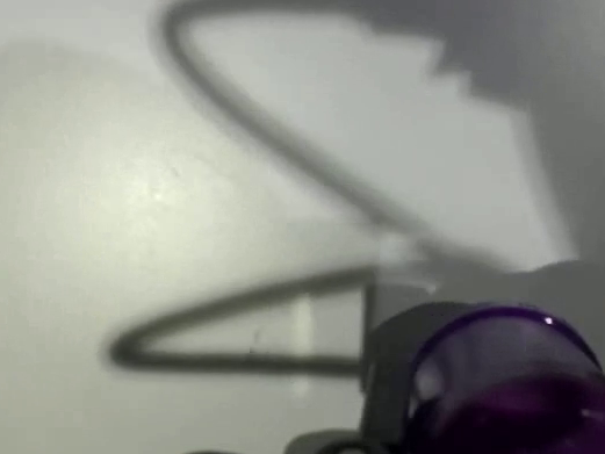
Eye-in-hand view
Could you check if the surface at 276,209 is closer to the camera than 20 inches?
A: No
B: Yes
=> B
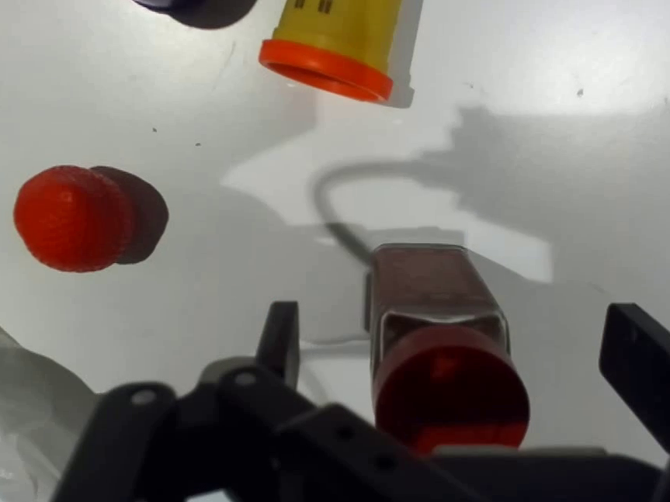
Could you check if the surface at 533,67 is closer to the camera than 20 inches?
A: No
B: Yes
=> B
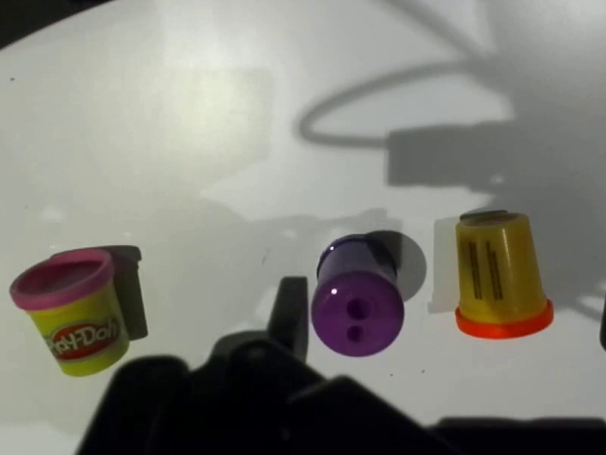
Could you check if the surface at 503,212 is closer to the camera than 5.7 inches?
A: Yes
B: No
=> B
